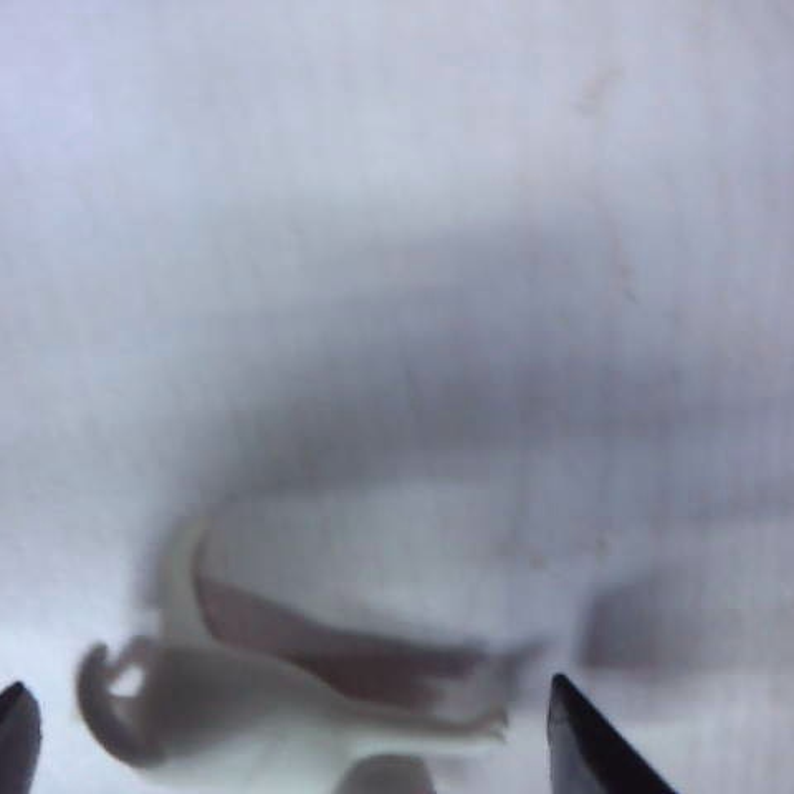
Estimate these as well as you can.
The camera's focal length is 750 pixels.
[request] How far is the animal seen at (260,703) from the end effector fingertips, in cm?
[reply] 1.2
